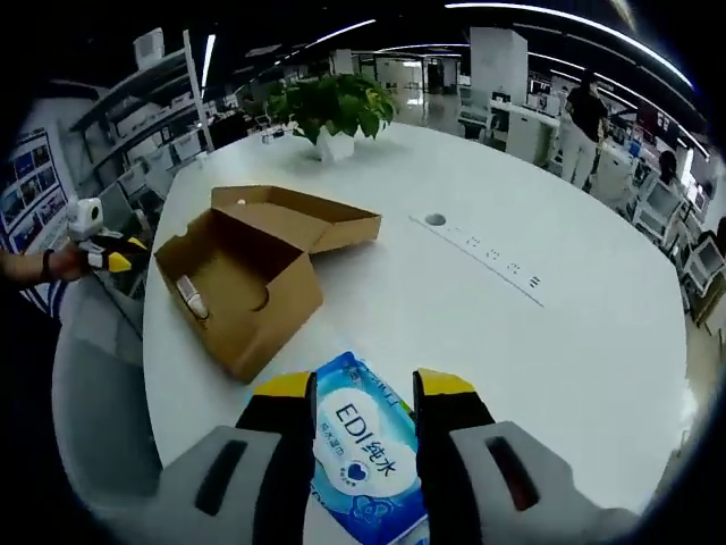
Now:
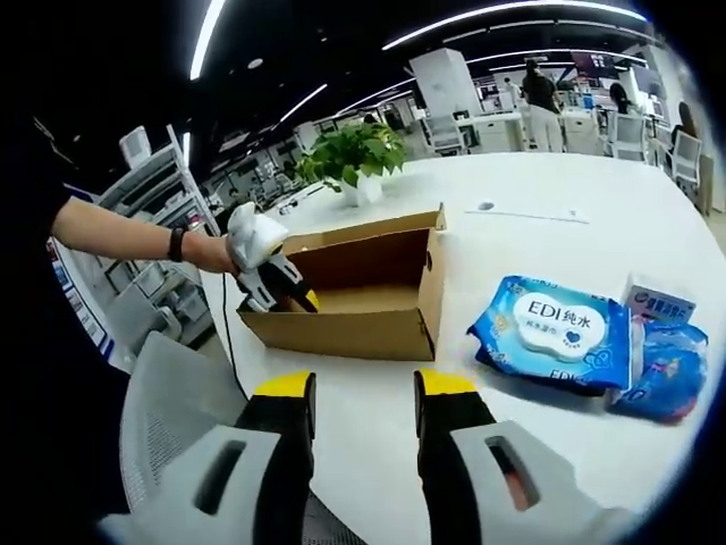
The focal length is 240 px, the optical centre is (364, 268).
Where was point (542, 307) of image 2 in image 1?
[355, 418]
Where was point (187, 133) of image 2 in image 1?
[212, 35]
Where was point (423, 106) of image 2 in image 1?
[467, 74]
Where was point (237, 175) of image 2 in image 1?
[258, 82]
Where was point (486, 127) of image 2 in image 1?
[518, 119]
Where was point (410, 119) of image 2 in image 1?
[451, 81]
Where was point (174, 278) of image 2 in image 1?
[157, 179]
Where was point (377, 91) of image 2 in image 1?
[428, 43]
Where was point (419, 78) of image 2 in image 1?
[472, 47]
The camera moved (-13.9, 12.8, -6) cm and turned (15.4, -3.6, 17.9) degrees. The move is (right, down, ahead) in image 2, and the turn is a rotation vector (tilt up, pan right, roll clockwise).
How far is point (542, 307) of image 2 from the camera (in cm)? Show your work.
In image 1: (355, 418)
Lens distortion: too large to triangulate
Depth by eye ≈ 19.9 cm
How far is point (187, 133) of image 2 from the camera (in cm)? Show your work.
In image 1: (212, 35)
Lens distortion: too large to triangulate
Depth by eye ≈ 289.2 cm
